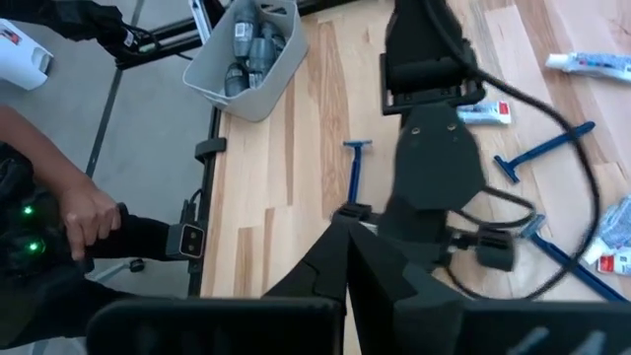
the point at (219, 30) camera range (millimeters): 548
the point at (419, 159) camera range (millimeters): 229
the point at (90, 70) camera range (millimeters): 2481
